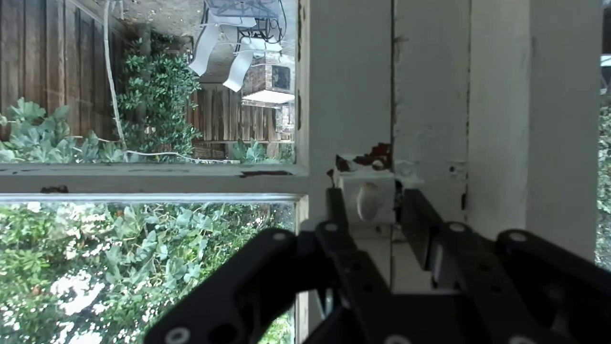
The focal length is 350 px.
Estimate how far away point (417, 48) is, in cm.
19.9
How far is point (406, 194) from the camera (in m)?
0.160
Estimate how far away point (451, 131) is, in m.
0.201
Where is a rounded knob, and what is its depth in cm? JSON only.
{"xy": [367, 198], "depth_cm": 17.6}
